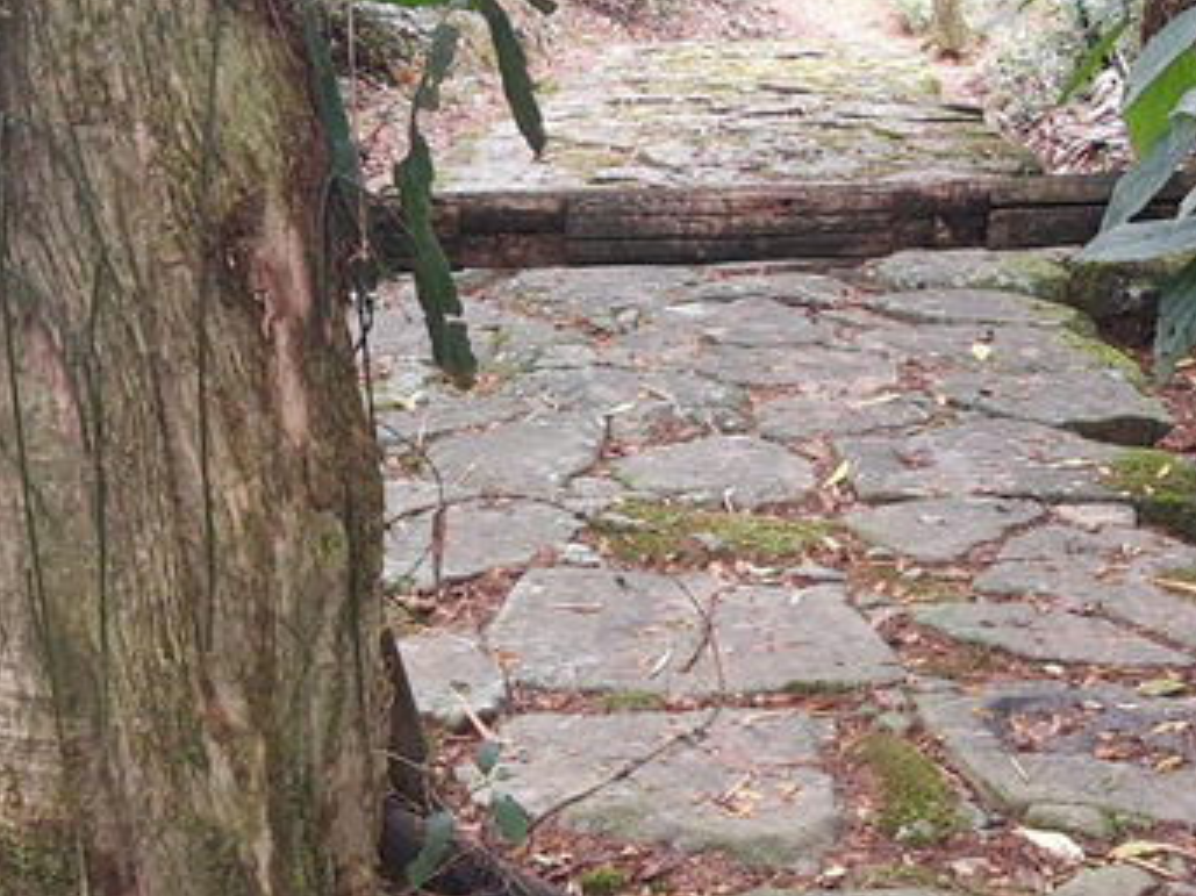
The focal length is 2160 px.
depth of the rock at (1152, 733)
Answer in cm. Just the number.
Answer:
368.4
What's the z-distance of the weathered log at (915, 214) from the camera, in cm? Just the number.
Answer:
339.8
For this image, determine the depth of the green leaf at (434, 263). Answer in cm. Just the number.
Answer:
249.9
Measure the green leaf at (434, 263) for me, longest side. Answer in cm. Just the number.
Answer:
31.5
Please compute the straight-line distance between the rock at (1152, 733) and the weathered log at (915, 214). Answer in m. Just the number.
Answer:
1.011
